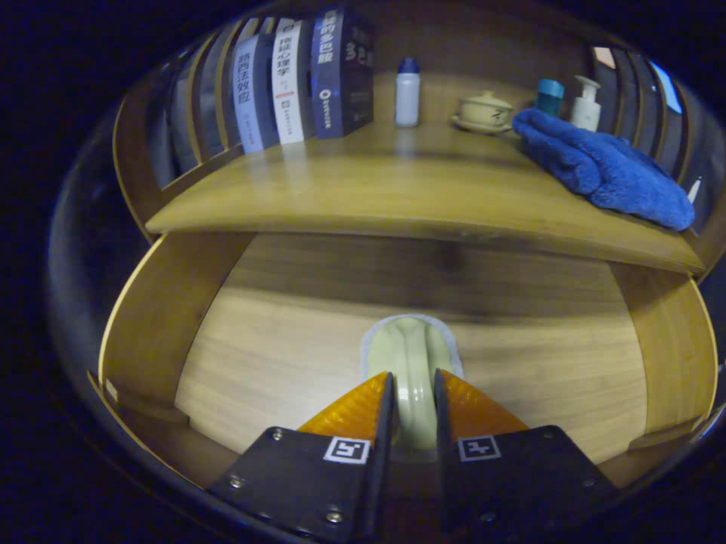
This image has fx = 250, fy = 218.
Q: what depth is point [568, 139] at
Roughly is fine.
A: Approx. 118mm.
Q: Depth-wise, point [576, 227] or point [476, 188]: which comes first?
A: Point [576, 227].
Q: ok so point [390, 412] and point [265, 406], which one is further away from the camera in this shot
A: Point [265, 406].
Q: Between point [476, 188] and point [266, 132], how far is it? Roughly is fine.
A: Approx. 282mm.
